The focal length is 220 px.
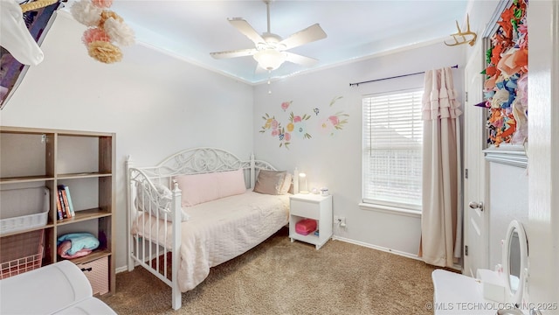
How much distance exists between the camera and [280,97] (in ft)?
11.5

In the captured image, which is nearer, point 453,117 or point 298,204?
point 453,117

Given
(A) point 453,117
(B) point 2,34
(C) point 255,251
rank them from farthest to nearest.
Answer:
(C) point 255,251 > (A) point 453,117 > (B) point 2,34

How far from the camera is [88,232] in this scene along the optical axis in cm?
202

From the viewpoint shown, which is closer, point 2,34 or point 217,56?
point 2,34

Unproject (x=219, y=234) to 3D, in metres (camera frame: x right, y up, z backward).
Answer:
(-0.55, -0.70, -2.01)

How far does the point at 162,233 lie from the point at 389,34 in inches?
120

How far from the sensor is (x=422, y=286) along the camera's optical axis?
1948 millimetres

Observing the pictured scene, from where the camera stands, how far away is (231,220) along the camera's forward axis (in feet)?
7.07

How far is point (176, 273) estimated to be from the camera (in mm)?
1686

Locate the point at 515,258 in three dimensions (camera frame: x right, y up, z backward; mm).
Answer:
(867, -370, -802)

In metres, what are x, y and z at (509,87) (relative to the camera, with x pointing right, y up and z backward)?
(0.89, 0.27, -0.84)

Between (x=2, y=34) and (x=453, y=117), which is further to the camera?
(x=453, y=117)

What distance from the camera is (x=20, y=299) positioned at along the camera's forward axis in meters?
0.70

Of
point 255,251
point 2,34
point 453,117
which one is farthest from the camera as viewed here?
point 255,251

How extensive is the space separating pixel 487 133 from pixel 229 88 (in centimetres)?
308

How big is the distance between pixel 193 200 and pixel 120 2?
2019 millimetres

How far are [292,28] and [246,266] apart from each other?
8.36 feet

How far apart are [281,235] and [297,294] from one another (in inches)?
50.6

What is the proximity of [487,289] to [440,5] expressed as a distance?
2.25 m

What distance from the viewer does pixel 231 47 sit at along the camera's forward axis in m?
2.73

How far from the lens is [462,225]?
2.19m

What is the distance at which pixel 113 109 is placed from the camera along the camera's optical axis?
7.19 feet
